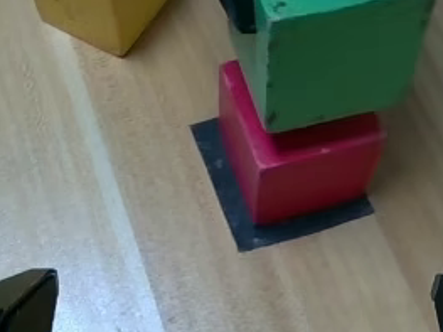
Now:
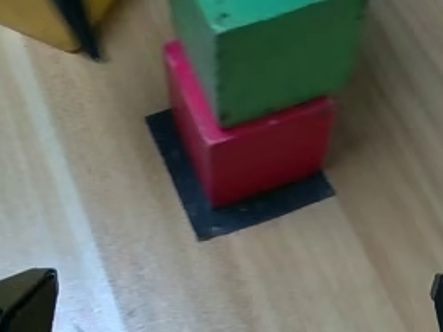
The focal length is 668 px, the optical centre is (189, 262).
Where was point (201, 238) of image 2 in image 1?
[242, 248]
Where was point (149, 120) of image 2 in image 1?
[194, 128]
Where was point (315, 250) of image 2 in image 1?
[353, 266]
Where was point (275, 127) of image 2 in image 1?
[325, 146]
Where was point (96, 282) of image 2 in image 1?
[139, 286]
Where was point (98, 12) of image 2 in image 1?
[147, 18]
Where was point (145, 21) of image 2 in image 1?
[193, 29]
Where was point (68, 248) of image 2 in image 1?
[111, 251]
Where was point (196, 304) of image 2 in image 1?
[235, 313]
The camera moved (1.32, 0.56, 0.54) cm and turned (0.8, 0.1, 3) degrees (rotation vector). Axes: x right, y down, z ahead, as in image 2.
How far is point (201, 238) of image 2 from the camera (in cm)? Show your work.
Match in image 1: (242, 248)
Lens distortion: small
Without the rotation = (242, 248) rotated by (-0.8, -0.1, -3) degrees = (240, 255)
Shift in x = 240 - 201 = 39 px
Pixels from centre = 240 - 189 = 51 px
Depth = (focal length · move right - pixels from centre · move ahead) / shift = (668 · 1.32 - 51 · 0.54) / 39 = (881.76 - 27.54) / 39 = 854.22 / 39 = 21.9 cm
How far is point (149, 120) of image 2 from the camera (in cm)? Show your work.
Match in image 1: (194, 128)
Lens distortion: small
Without the rotation = (194, 128) rotated by (-0.8, -0.1, -3) degrees = (186, 138)
Shift in x = 186 - 149 = 37 px
Pixels from centre = 186 - 189 = -3 px
Depth = (focal length · move right - pixels from centre · move ahead) / shift = (668 · 1.32 - (-3) · 0.54) / 37 = (881.76 - (-1.62)) / 37 = 883.38 / 37 = 23.9 cm
